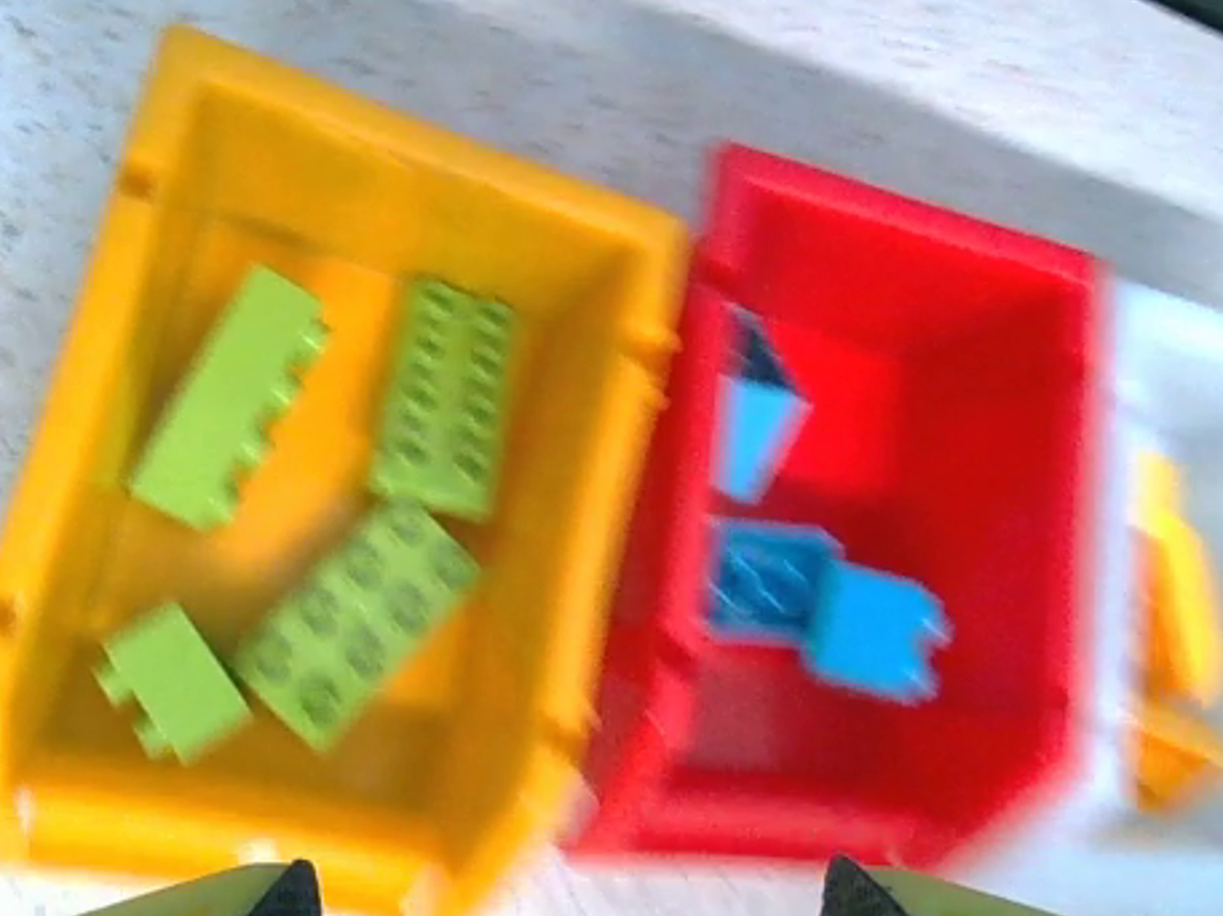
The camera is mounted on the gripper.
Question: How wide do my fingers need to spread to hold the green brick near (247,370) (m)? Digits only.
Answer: 0.022

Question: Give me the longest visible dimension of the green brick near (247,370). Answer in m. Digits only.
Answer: 0.064

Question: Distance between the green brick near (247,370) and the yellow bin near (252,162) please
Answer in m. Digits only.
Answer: 0.048

